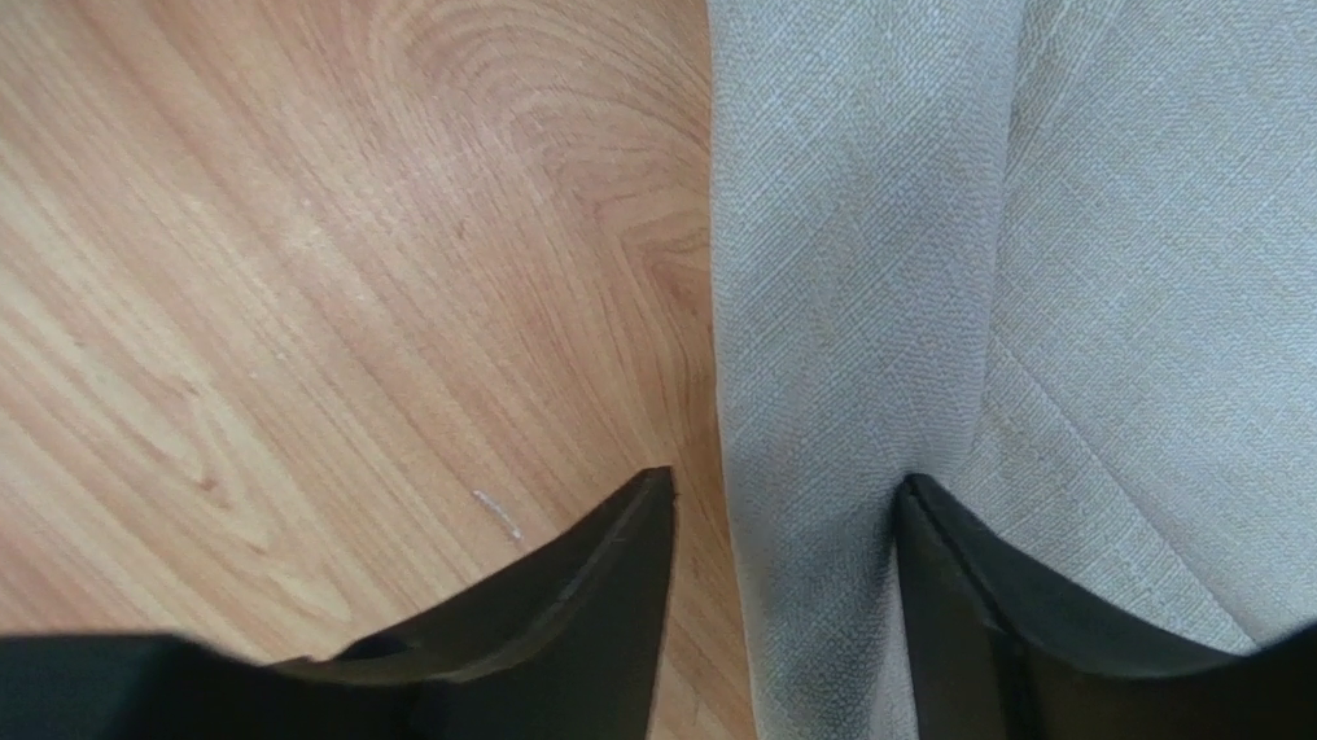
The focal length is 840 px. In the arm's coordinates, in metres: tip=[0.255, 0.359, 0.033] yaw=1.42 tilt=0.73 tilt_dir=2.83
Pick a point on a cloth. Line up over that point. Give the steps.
Cloth: pixel (1172, 191)
Spot straight below the gripper: (780, 493)
Error right in the picture ≈ 0.078 m
Error up in the picture ≈ 0.053 m
Picture right, in the arm's axes = (cos(yaw), sin(yaw)) = (cos(1.42), sin(1.42)) = (0.150, 0.989)
Picture up, in the arm's axes = (-sin(yaw), cos(yaw)) = (-0.989, 0.150)
Move = error right × picture right + error up × picture up = 0.078 × (0.150, 0.989) + 0.053 × (-0.989, 0.150) = (-0.041, 0.085) m
Target = tip + move = (0.255, 0.359) + (-0.041, 0.085) = (0.214, 0.444) m
Length of the move = √((-0.041)² + 0.085²) = 0.094 m
Already lined up (within 0.02 m)? 0.094 ≥ 0.02, so no
